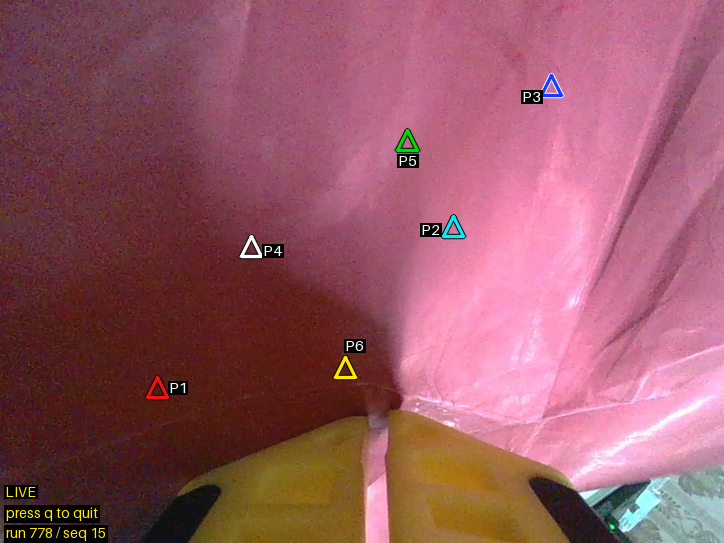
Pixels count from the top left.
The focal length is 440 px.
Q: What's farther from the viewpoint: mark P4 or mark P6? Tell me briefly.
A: I'd go with mark P6.
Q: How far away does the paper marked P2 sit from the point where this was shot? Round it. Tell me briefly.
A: I'd say 8 cm.
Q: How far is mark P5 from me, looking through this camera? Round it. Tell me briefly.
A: About 6 cm.
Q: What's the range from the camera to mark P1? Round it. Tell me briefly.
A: Around 7 cm.
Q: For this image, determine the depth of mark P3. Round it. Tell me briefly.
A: The depth is 7 cm.
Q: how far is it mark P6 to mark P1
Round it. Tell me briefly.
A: Straight line: 3 cm.
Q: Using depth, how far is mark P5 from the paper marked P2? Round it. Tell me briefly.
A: Roughly 2 cm in a straight line.
